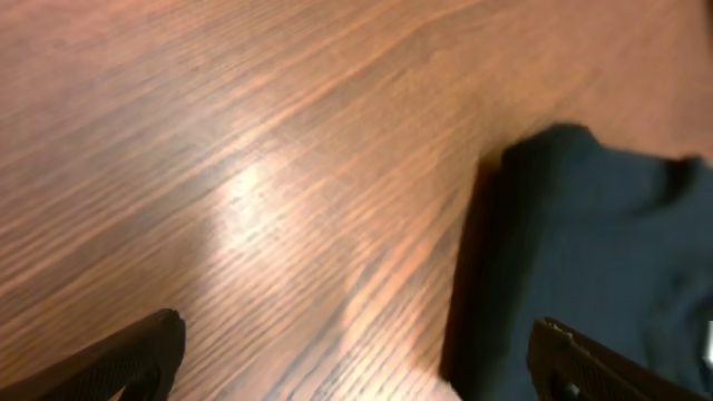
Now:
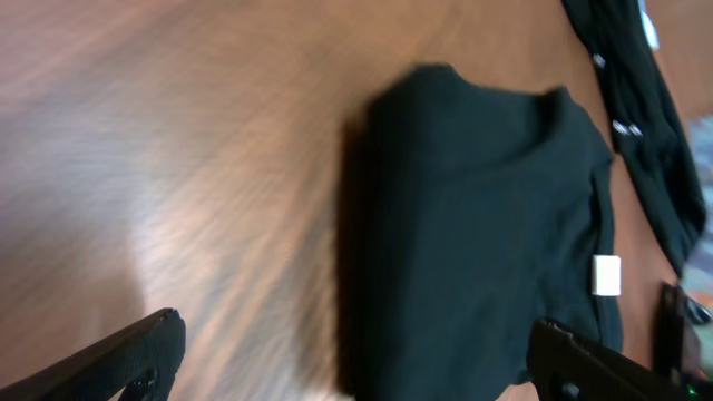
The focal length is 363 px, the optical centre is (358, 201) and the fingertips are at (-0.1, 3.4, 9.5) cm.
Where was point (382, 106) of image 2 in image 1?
[519, 152]
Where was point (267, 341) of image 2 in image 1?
[396, 319]
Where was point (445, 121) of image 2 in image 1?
[574, 173]
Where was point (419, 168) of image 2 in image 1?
[544, 208]
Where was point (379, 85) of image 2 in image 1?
[516, 133]
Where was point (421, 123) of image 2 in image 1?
[553, 171]
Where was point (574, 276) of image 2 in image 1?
[684, 337]
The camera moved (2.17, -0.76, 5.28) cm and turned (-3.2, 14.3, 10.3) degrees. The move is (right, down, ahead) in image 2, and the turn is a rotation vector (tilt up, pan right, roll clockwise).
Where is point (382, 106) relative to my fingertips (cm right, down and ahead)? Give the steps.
Match in image 1: (519, 152)
Lens distortion: small
Corrected for the turn = (519, 152) rotated by (3.2, -14.3, -10.3) degrees = (409, 117)
Shift in x = 409 − 382 = 27 px
Pixels from centre = 409 − 358 = 51 px
Depth = (focal length × move right − pixels from centre × move ahead) / shift = (363 × 2.17 − 51 × 5.28) / 27 = (787.71 − 269.28) / 27 = 518.43 / 27 = 19.2 cm
Right of the camera = (x − centre x) × depth / focal length = (382 − 358) × 19.2 / 363 = 1.3 cm
Down from the camera = (y − centre y) × depth / focal length = (106 − 201) × 19.2 / 363 = -5.0 cm
From the fingertips = (right, down, depth) − fingertips = (1.3, -5.0, 19.2) − (-0.1, 3.4, 9.5) = (1.4, -8.4, 9.7) cm
Between the fingers? no
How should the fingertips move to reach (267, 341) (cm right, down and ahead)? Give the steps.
Match in image 1: (396, 319)
Lens distortion: small
Corrected for the turn = (396, 319) rotated by (3.2, -14.3, -10.3) degrees = (324, 296)
Shift in x = 324 − 267 = 57 px
Pixels from centre = 324 − 358 = -34 px
Depth = (focal length × move right − pixels from centre × move ahead) / shift = (363 × 2.17 − (-34) × 5.28) / 57 = (787.71 − (-179.52)) / 57 = 967.23 / 57 = 17.0 cm
Right of the camera = (x − centre x) × depth / focal length = (267 − 358) × 17.0 / 363 = -4.3 cm
Down from the camera = (y − centre y) × depth / focal length = (341 − 201) × 17.0 / 363 = 6.6 cm
From the fingertips = (right, down, depth) − fingertips = (-4.3, 6.6, 17.0) − (-0.1, 3.4, 9.5) = (-4.2, 3.2, 7.5) cm
Between the fingers? no
